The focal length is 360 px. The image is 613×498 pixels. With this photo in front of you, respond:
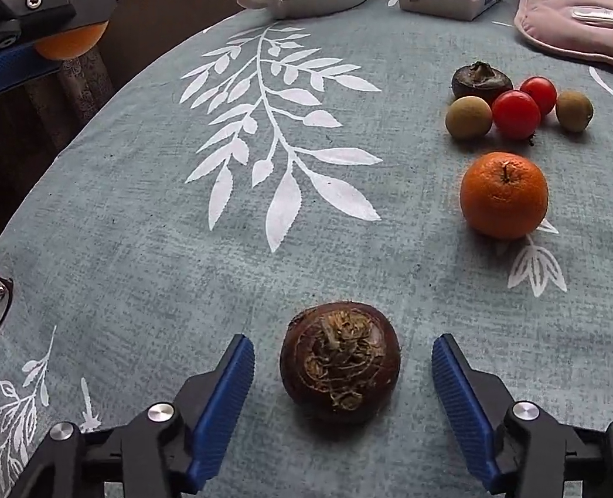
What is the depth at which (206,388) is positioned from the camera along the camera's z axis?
89 millimetres

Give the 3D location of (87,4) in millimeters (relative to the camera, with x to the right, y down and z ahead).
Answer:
(-80, -85, 87)

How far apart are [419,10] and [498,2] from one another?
12.5cm

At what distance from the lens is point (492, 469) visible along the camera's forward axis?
2.27 inches

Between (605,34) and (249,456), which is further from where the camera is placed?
(605,34)

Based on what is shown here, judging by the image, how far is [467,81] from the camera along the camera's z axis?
195 mm

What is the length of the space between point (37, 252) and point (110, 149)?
112mm

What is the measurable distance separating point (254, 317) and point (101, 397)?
88mm

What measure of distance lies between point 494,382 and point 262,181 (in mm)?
161

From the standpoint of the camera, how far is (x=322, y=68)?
0.277 m

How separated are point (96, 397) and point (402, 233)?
167 mm

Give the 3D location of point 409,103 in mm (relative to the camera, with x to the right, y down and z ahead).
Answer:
(67, -98, 221)

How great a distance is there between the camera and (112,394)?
14.2 centimetres

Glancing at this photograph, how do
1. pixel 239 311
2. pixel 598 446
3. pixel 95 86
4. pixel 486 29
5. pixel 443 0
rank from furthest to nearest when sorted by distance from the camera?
pixel 95 86 → pixel 443 0 → pixel 486 29 → pixel 239 311 → pixel 598 446

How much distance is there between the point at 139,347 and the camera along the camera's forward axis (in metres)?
0.153

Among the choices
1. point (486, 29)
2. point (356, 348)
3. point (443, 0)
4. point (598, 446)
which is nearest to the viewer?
point (598, 446)

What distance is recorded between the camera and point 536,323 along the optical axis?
0.385ft

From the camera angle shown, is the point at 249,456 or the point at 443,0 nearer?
the point at 249,456

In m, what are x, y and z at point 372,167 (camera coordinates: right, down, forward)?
(0.035, -0.044, 0.190)

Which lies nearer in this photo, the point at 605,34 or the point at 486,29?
the point at 605,34

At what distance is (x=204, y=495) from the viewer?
108mm

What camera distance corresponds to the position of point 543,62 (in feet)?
0.728
